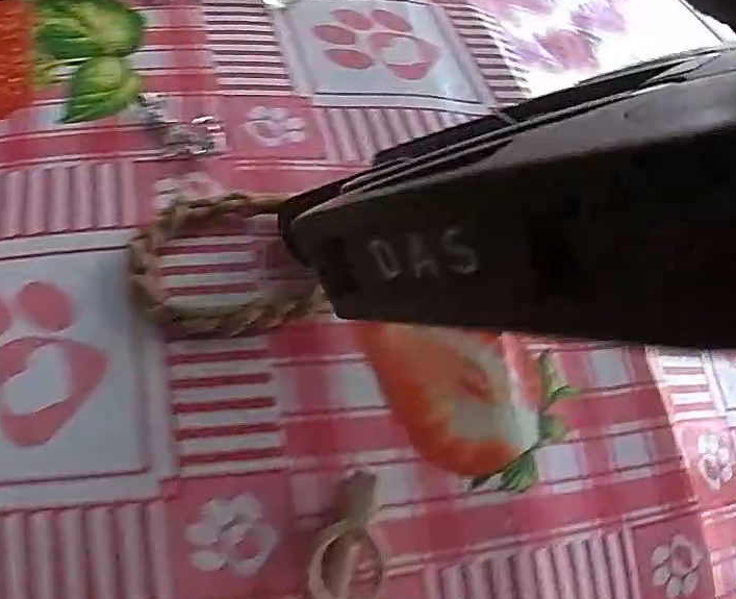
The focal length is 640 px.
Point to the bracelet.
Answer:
(187, 283)

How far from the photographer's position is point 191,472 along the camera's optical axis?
13.6cm

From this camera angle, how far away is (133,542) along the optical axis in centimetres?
12.4

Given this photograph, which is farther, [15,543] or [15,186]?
[15,186]

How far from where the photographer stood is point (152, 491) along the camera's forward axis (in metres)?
0.131

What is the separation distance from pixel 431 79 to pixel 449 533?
6.30 inches

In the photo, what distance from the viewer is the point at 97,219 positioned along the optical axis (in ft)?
0.530

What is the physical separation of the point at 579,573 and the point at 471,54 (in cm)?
19.2

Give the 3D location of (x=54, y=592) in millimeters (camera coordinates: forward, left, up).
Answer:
(113, 65, -61)

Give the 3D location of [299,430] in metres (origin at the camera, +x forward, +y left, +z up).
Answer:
(0.149, 0.016, -0.031)

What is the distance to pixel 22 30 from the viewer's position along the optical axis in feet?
0.635

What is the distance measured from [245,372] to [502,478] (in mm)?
71

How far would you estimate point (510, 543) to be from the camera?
15.1cm

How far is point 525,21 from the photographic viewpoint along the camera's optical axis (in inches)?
11.04

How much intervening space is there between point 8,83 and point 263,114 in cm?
8.4

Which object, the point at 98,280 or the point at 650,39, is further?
the point at 650,39

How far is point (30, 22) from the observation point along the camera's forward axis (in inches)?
7.74

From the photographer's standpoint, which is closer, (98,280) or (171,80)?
(98,280)
